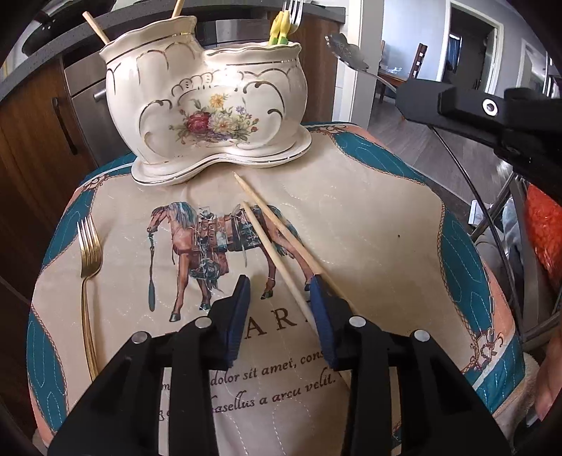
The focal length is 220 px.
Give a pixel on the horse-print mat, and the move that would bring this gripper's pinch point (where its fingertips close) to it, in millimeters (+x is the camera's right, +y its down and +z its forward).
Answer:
(379, 225), offset (80, -39, 27)

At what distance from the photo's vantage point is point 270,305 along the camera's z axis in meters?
0.122

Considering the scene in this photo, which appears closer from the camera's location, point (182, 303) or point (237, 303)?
point (237, 303)

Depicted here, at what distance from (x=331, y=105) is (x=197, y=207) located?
1.063 m

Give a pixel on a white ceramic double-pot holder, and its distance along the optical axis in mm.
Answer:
(211, 102), 135 mm

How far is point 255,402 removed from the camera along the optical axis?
0.279 ft

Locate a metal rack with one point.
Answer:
[518, 215]

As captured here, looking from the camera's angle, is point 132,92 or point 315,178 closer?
point 132,92

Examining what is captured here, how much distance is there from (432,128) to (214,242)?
147mm

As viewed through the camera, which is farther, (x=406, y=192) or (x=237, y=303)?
(x=406, y=192)

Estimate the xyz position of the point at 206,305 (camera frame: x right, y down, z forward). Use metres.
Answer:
(-0.044, 0.046, 0.121)

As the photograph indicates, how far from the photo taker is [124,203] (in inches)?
7.05

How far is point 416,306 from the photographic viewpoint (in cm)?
11.3

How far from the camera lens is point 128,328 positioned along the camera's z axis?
4.17 inches

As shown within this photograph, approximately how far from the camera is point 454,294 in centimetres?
11.3

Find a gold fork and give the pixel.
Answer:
(88, 267)

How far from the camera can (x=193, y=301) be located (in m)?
0.123

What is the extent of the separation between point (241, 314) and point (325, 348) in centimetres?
4.0

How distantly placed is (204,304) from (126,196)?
0.154 metres

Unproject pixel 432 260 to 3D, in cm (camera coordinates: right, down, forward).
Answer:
(11.8, 2.3, 13.3)

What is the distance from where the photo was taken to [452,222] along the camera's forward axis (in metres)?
0.158

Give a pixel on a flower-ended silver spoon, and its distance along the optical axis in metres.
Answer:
(346, 53), 0.072 metres
